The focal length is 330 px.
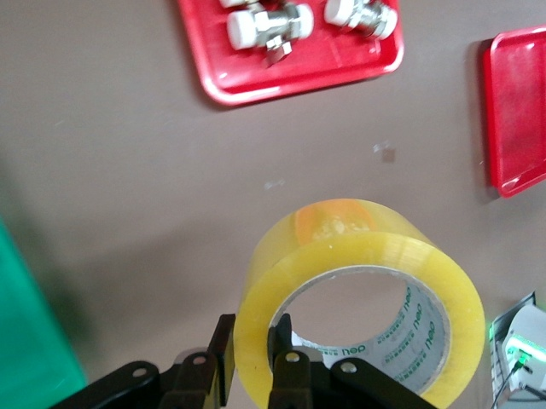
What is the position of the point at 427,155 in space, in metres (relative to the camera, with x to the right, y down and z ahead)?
(0.287, -0.100, 0.621)

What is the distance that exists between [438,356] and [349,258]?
0.068 metres

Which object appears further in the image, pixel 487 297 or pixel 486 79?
pixel 487 297

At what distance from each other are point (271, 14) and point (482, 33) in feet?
1.610

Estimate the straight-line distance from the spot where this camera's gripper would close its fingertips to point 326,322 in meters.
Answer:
0.433

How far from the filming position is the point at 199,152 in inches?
16.93

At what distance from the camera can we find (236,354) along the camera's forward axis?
0.460ft

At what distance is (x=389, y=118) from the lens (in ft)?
1.860

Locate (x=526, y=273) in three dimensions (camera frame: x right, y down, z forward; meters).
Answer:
(0.647, 0.170, 0.844)

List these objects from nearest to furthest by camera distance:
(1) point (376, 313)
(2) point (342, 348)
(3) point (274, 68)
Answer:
(2) point (342, 348)
(3) point (274, 68)
(1) point (376, 313)

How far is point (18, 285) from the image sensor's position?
0.335 meters

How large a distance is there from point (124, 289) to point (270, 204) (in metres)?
0.224

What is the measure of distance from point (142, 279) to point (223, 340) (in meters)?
0.321

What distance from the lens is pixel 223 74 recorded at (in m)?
0.429

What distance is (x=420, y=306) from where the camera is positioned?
0.170m

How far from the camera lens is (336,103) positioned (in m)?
0.515

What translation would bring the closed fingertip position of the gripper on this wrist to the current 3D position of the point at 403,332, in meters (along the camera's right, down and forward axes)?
(0.081, 0.006, 0.016)

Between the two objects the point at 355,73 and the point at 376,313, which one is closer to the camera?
the point at 355,73

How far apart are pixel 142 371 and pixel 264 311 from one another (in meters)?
0.049

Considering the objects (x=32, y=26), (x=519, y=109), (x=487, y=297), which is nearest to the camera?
(x=32, y=26)

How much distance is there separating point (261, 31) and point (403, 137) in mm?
321

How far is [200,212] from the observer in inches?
17.37

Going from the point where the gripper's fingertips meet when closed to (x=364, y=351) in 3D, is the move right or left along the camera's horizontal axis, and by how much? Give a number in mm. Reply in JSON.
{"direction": "right", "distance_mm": 63}

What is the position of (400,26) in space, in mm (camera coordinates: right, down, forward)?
(210, -306, 552)

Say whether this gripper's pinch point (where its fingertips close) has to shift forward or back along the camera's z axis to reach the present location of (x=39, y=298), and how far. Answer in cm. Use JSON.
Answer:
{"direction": "forward", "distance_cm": 18.1}

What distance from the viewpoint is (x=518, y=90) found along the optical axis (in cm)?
71.5
